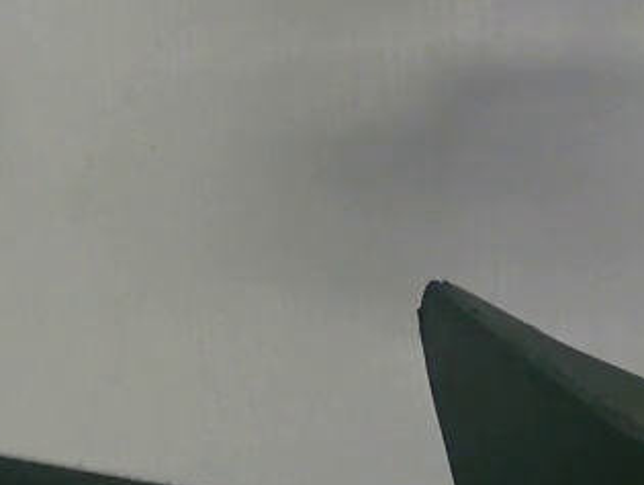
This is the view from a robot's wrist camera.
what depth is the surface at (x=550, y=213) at 281mm
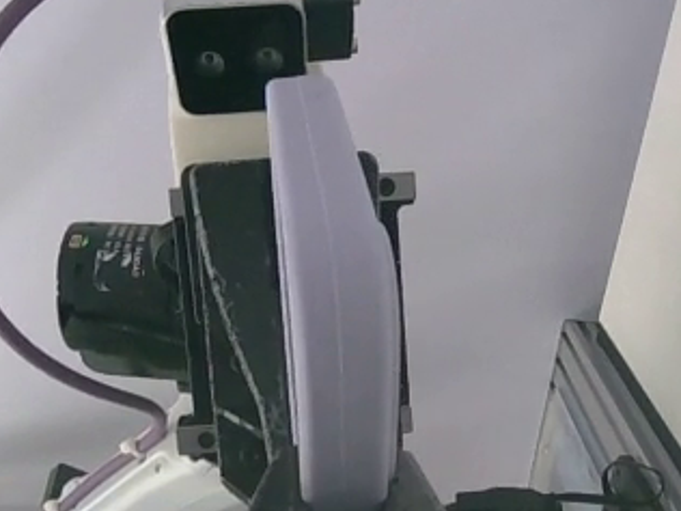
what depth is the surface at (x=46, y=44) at 713mm
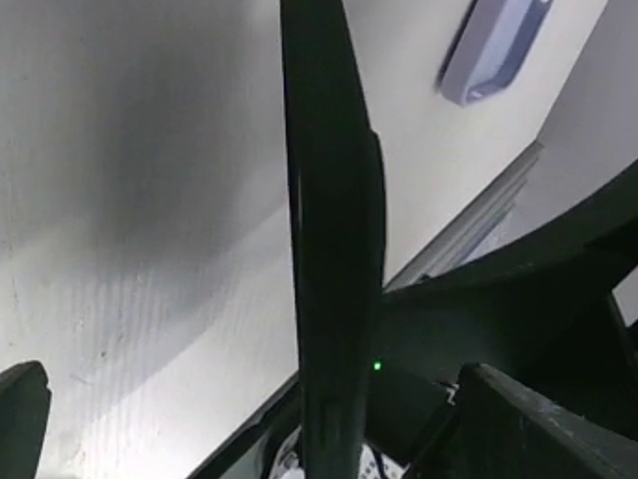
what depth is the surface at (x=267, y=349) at 335mm
